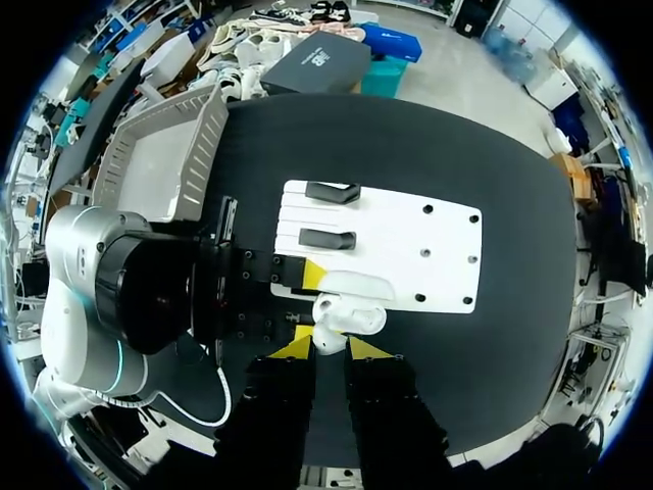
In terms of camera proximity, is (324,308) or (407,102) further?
(407,102)

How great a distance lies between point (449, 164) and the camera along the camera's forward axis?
0.282 m

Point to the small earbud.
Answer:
[324, 338]

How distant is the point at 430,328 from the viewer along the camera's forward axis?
0.906 feet

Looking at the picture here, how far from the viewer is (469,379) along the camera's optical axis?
0.270 m

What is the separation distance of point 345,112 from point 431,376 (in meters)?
0.443

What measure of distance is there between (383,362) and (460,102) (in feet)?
5.806

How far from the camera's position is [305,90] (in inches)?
17.09

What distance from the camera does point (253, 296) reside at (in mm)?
288

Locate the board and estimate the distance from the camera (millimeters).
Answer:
[429,256], 272 millimeters

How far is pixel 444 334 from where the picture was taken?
275mm

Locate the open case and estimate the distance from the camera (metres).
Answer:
[352,315], 0.134 metres

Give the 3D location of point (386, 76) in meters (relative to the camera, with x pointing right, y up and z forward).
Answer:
(0.274, 0.896, 0.764)

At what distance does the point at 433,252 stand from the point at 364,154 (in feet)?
0.562

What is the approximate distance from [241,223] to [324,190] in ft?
0.439

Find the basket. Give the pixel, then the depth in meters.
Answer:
[205,134], 0.255 meters

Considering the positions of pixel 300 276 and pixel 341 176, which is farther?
pixel 341 176

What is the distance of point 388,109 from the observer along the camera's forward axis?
11.45 inches

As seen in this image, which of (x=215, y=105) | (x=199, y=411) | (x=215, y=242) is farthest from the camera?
(x=199, y=411)

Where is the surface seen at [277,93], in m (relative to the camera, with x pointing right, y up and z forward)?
(-0.154, 0.465, 0.471)

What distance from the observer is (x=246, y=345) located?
0.289m
